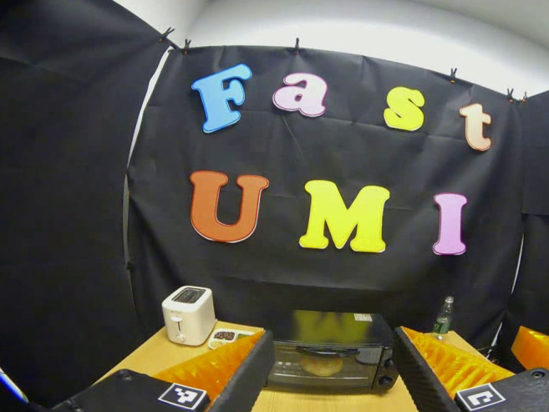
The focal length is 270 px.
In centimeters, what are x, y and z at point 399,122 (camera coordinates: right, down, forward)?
(54.7, -44.8, 107.2)

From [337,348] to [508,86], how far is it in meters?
1.857

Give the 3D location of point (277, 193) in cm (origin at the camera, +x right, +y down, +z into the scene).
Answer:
(1.2, -5.7, 108.2)

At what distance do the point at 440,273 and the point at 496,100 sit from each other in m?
1.172

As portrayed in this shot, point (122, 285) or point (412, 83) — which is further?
point (412, 83)

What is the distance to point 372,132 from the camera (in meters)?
1.073

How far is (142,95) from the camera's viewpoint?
96.3cm

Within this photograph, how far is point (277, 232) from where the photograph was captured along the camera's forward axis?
1.065 metres

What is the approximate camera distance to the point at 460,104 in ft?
3.458

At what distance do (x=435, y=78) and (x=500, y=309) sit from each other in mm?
1438

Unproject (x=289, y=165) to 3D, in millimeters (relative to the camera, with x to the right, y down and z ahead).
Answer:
(58, -186, 1085)

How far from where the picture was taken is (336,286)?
1.003m

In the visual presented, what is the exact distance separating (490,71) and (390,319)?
1.749 meters

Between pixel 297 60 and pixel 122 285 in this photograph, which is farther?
pixel 297 60

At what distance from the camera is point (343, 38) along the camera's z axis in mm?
1163

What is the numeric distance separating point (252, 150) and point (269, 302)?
0.700 metres

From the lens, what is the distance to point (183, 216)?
3.511 feet

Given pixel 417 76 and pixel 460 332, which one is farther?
pixel 417 76

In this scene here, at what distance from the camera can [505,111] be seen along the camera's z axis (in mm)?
978

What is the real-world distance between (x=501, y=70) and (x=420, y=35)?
1.898 feet

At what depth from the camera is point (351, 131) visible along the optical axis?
1.080m
